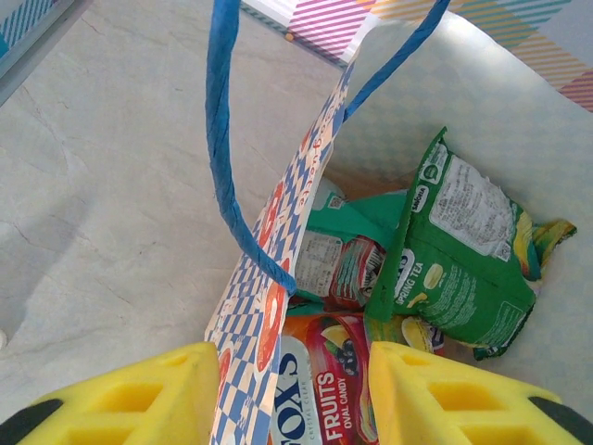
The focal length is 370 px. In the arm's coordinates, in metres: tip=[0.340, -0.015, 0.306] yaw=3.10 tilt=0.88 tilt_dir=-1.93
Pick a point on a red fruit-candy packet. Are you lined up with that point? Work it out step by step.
Red fruit-candy packet: at (320, 372)
Spot straight below the gripper: (184, 363)
Offset right in the image ≈ 0.076 m
Offset up in the image ≈ -0.006 m
Image right, in the arm's axes = (cos(yaw), sin(yaw)) = (cos(3.10), sin(3.10)) = (-0.999, 0.042)
Image up, in the arm's axes = (-sin(yaw), cos(yaw)) = (-0.042, -0.999)
Move = offset right × image right + offset up × image up = 0.076 × (-0.999, 0.042) + (-0.006) × (-0.042, -0.999) = (-0.076, 0.009) m
Target = tip + move = (0.340, -0.015) + (-0.076, 0.009) = (0.264, -0.006) m
Length of the move = √((-0.076)² + 0.009²) = 0.077 m
Lined up (within 0.02 m)? 0.077 ≥ 0.02, so no
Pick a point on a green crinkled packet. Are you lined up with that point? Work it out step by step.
Green crinkled packet: at (463, 251)
Spot straight below the gripper: (184, 363)
Offset right in the image ≈ 0.163 m
Offset up in the image ≈ 0.072 m
Image right, in the arm's axes = (cos(yaw), sin(yaw)) = (cos(3.10), sin(3.10)) = (-0.999, 0.042)
Image up, in the arm's axes = (-sin(yaw), cos(yaw)) = (-0.042, -0.999)
Move = offset right × image right + offset up × image up = 0.163 × (-0.999, 0.042) + 0.072 × (-0.042, -0.999) = (-0.166, -0.065) m
Target = tip + move = (0.340, -0.015) + (-0.166, -0.065) = (0.174, -0.080) m
Length of the move = √((-0.166)² + (-0.065)²) = 0.178 m
Lined up (within 0.02 m)? 0.178 ≥ 0.02, so no
